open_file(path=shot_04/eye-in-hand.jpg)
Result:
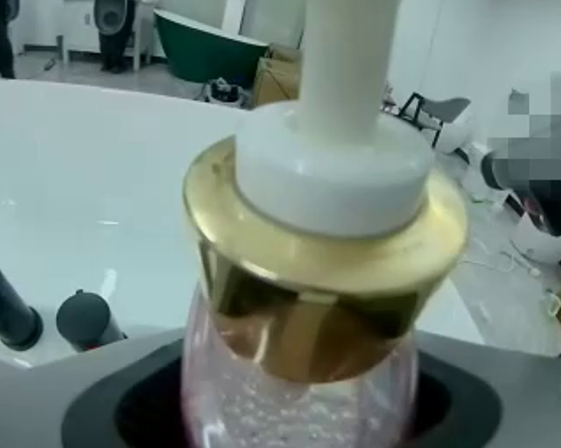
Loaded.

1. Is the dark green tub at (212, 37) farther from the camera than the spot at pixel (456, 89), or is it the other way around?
The spot at pixel (456, 89).
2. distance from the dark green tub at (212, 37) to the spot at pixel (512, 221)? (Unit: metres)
3.62 meters.
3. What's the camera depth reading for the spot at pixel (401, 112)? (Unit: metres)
2.20 meters.
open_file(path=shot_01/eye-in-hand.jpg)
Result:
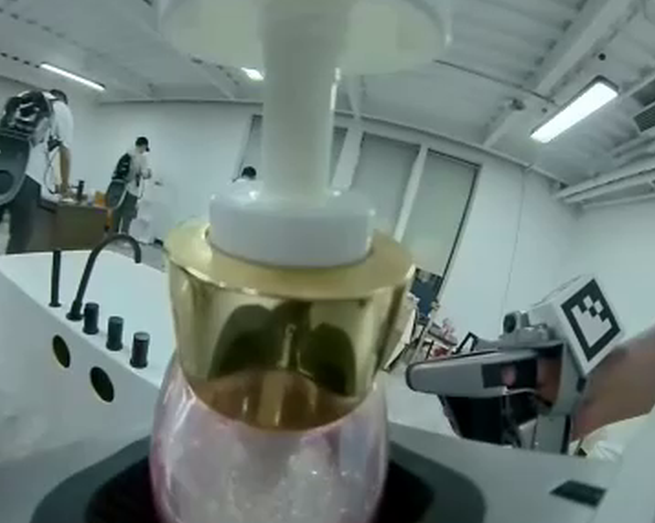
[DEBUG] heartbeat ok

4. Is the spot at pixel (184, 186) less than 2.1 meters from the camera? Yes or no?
No.
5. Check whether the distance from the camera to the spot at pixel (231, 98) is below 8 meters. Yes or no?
Yes.
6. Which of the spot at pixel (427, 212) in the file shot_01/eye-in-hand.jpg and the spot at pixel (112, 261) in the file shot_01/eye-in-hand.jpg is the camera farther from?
The spot at pixel (427, 212) in the file shot_01/eye-in-hand.jpg.
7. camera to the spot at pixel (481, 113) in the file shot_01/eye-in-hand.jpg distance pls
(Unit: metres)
3.07 meters.
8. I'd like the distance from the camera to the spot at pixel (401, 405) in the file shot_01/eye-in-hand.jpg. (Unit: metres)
2.15 meters.
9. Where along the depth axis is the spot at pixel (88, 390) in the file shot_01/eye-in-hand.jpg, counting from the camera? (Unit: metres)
0.55 meters.
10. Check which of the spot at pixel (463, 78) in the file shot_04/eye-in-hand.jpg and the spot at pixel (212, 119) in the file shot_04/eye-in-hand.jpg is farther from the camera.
The spot at pixel (463, 78) in the file shot_04/eye-in-hand.jpg.
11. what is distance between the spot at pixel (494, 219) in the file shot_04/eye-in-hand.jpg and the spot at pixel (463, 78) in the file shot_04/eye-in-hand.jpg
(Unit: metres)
2.29 meters.
